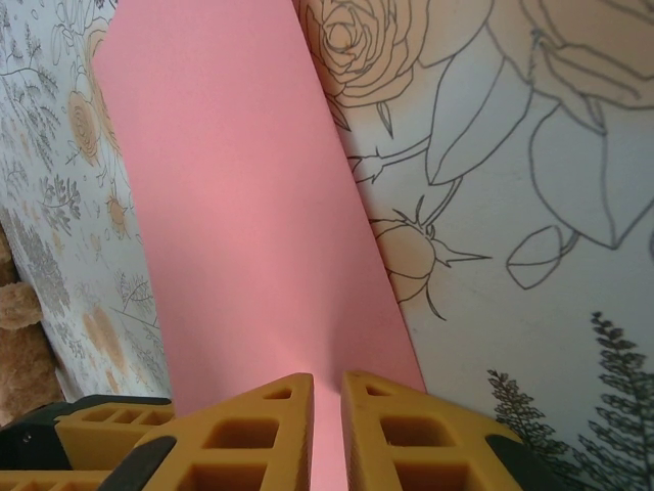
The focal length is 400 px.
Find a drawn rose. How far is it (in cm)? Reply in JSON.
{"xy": [80, 112], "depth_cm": 16.1}
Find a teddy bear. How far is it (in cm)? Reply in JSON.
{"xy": [28, 378], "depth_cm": 44.8}
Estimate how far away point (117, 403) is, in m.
0.158
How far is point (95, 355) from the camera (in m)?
0.301
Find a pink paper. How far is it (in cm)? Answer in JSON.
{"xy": [271, 285], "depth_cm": 9.7}
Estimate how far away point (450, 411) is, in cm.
7.2
